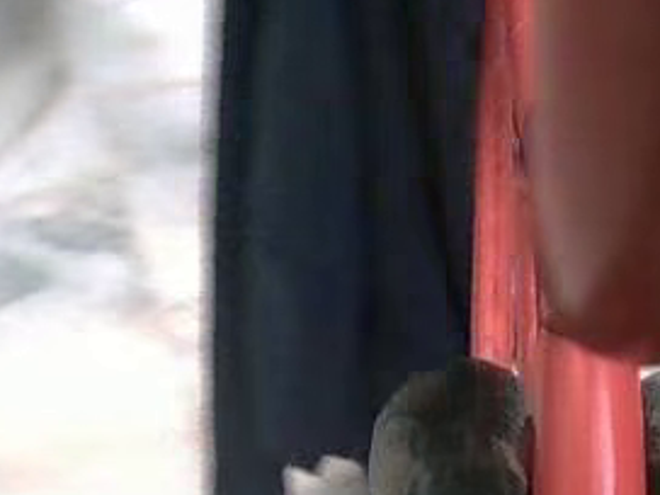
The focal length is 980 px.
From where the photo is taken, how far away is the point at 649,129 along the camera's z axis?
0.252 ft

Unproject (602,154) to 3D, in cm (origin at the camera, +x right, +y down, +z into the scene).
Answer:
(2.3, -0.8, 7.9)

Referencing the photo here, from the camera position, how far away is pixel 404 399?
0.085 metres

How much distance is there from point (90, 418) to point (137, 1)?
420 mm

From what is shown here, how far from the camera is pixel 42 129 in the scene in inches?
37.49

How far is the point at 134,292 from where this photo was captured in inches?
34.48

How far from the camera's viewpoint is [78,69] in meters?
0.979

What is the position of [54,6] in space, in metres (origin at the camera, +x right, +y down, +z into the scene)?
(-0.258, -0.226, 1.014)

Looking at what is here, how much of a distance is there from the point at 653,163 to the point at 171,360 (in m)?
0.790

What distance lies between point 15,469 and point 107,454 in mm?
73

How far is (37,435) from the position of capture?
0.822m

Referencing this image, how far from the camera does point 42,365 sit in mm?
851

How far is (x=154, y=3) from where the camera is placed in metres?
1.008

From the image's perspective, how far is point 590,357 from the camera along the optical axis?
2.97 inches

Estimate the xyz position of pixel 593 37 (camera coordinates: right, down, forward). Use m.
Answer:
(0.020, -0.016, 0.073)
